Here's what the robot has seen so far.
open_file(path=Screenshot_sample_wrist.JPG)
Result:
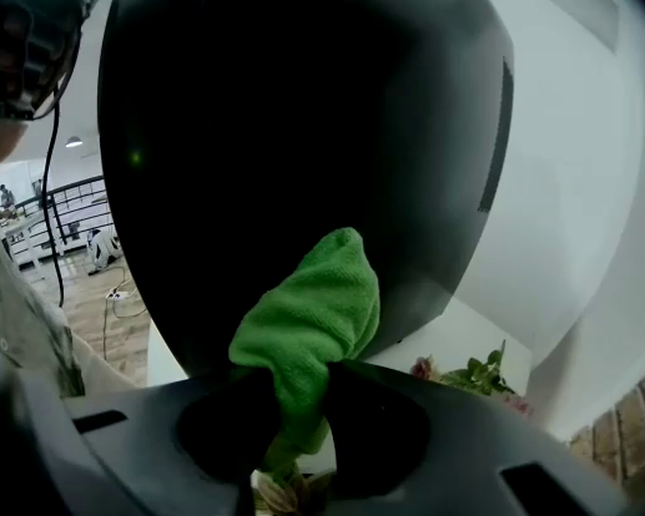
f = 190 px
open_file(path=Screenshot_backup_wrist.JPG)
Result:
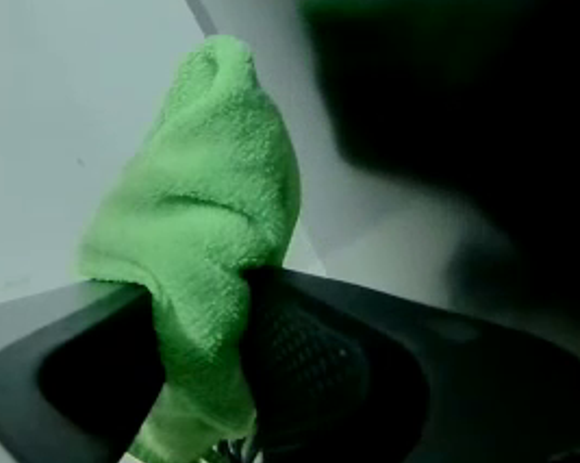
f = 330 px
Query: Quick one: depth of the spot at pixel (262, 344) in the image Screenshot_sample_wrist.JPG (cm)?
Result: roughly 7.9 cm
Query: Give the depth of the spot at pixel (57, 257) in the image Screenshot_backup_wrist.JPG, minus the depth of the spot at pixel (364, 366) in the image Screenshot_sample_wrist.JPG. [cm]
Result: 35.8 cm
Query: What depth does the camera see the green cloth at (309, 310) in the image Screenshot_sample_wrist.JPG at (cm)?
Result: roughly 8.4 cm
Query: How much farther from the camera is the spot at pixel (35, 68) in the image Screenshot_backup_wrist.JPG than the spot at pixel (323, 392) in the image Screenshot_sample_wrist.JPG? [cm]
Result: 23.0 cm
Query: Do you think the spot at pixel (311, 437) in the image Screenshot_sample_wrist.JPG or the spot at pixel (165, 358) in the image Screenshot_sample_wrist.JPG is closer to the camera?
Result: the spot at pixel (311, 437) in the image Screenshot_sample_wrist.JPG
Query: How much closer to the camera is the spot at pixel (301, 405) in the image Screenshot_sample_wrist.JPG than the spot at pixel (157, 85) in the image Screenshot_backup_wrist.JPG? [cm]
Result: 31.1 cm
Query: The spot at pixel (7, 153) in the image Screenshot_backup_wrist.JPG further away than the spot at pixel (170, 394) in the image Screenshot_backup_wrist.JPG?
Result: yes
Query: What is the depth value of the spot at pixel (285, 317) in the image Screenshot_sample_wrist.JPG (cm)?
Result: roughly 8.4 cm
